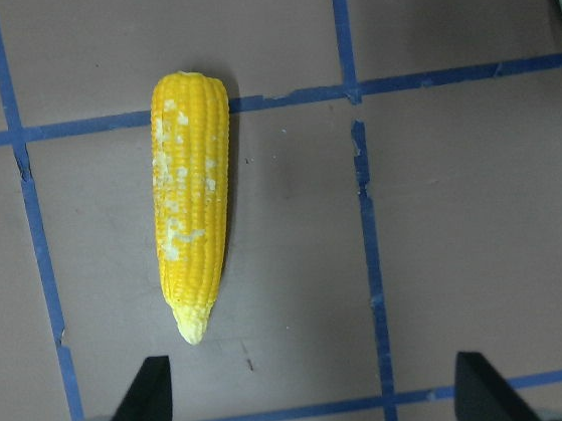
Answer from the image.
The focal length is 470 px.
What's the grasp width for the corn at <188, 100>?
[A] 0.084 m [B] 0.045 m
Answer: [B]
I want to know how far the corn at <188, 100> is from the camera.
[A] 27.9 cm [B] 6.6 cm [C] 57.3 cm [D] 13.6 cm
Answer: [A]
